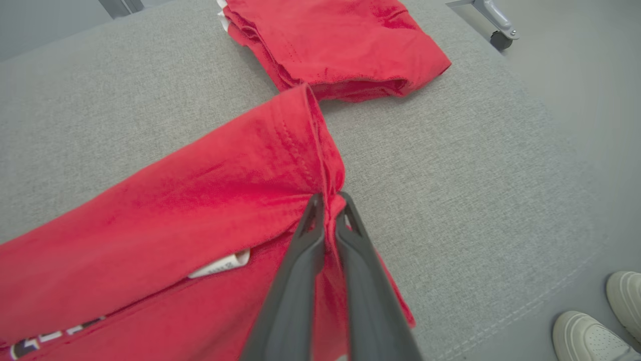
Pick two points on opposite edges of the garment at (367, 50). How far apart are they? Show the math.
True size ~ 15.9 cm
Edges: (252, 50), (441, 50)
Apparent size = 441 - 252 = 189 px
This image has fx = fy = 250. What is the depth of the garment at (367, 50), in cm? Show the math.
Distance from the camera = focal length * true size / apparent size = 250 * 15.9 / 189 = 21.0 cm
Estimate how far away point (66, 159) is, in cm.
19.9
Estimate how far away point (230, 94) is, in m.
0.225
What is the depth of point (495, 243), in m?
0.168
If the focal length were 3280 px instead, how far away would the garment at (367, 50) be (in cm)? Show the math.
Distance from the camera = focal length * true size / apparent size = 3280 * 15.9 / 189 = 275.9 cm
